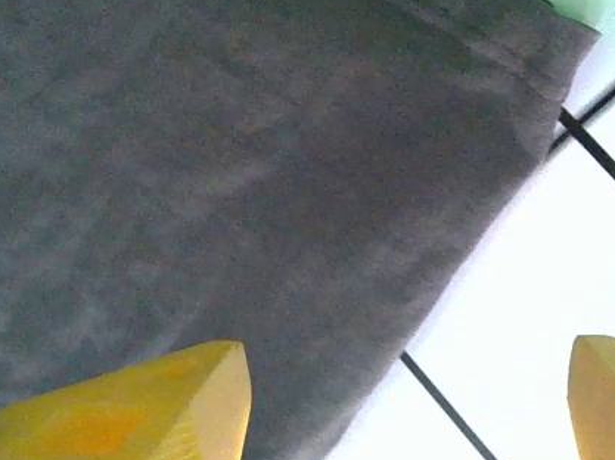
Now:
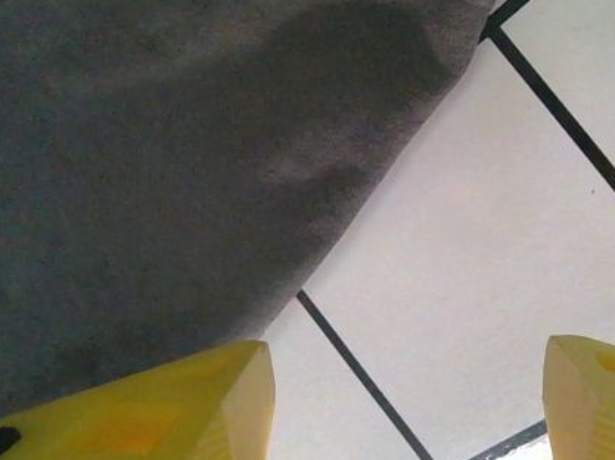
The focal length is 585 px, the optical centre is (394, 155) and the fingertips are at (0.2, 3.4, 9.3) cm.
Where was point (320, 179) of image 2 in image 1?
[417, 261]
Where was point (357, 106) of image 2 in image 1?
[450, 192]
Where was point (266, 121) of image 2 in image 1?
[360, 210]
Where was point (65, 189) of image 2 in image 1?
[161, 281]
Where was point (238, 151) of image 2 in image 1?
[333, 238]
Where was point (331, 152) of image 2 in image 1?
[426, 235]
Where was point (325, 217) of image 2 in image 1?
[425, 293]
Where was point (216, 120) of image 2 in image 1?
[310, 210]
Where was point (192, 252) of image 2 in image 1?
[288, 337]
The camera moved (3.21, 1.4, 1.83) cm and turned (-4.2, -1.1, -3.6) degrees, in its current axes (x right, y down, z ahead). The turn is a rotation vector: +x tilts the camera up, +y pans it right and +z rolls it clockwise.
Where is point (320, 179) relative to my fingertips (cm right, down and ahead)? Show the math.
In image 1: (417, 261)
Lens distortion: small
With the camera's turn undone = (417, 261) rotated by (4.2, 1.1, 3.6) degrees = (423, 219)
Parallax in x = 423 - 320 = 103 px
Pixels from centre = 423 - 394 = 29 px
Depth = (focal length · move right - pixels from centre · move ahead) / parallax = (585 · 3.21 - 29 · 1.83) / 103 = (1877.85 - 53.07) / 103 = 1824.78 / 103 = 17.7 cm
Right of the camera = (x - centre x) · depth / focal length = (320 - 394) · 17.7 / 585 = -2.2 cm
Down from the camera = (y - centre y) · depth / focal length = (179 - 155) · 17.7 / 585 = 0.7 cm
From the fingertips = (right, down, depth) - fingertips = (-2.2, 0.7, 17.7) - (0.2, 3.4, 9.3) = (-2.4, -2.7, 8.4) cm
Between the fingers? no
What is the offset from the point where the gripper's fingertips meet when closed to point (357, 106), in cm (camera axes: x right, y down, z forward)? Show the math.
In image 1: (450, 192)
Lens distortion: small
With the camera's turn undone = (450, 192) rotated by (4.2, 1.1, 3.6) degrees = (460, 153)
Parallax in x = 460 - 357 = 103 px
Pixels from centre = 460 - 394 = 66 px
Depth = (focal length · move right - pixels from centre · move ahead) / parallax = (585 · 3.21 - 66 · 1.83) / 103 = (1877.85 - 120.78) / 103 = 1757.07 / 103 = 17.1 cm
Right of the camera = (x - centre x) · depth / focal length = (357 - 394) · 17.1 / 585 = -1.1 cm
Down from the camera = (y - centre y) · depth / focal length = (106 - 155) · 17.1 / 585 = -1.4 cm
From the fingertips = (right, down, depth) - fingertips = (-1.1, -1.4, 17.1) - (0.2, 3.4, 9.3) = (-1.3, -4.8, 7.8) cm
Between the fingers? no
